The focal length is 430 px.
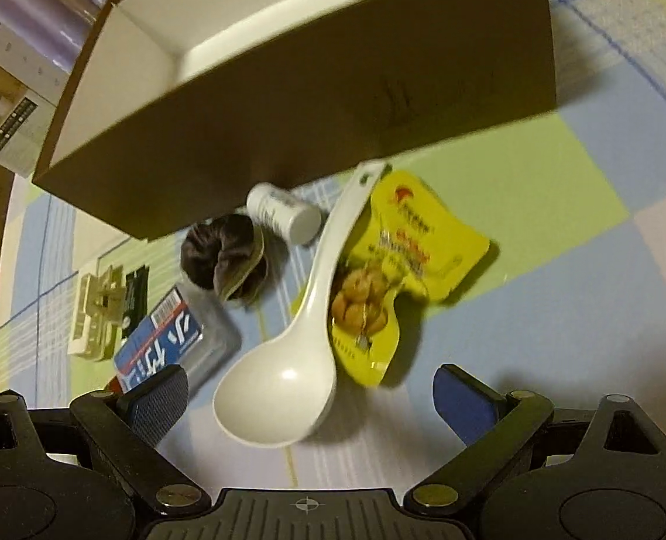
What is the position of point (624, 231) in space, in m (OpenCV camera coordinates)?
(0.154, -0.020, 0.193)

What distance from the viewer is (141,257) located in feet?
1.159

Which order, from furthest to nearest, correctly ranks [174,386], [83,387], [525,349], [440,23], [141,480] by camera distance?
[83,387] → [525,349] → [440,23] → [174,386] → [141,480]

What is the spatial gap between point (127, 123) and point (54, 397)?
288 mm

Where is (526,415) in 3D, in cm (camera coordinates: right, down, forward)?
(4.2, 3.1, 8.3)

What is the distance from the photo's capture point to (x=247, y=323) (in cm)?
27.7

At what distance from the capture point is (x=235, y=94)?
209 millimetres

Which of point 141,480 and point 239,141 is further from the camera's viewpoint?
point 239,141

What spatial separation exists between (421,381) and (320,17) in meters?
0.181

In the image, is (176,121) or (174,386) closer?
(174,386)

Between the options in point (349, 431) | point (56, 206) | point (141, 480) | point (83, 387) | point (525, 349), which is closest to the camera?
point (141, 480)

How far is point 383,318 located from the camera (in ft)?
0.710

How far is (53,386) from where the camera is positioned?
35.2 cm

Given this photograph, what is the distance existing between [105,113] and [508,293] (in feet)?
1.151

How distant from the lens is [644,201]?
191mm

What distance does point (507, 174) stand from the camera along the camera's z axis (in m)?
0.234

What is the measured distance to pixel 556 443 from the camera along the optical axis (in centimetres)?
8.3

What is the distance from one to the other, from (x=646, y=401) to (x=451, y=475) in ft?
0.537

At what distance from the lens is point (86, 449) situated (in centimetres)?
7.6

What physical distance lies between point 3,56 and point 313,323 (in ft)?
1.817

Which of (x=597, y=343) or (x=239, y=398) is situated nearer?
(x=597, y=343)

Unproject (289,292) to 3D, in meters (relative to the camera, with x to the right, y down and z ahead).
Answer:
(-0.027, 0.014, 0.272)

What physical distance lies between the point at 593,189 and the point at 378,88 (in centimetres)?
13.0
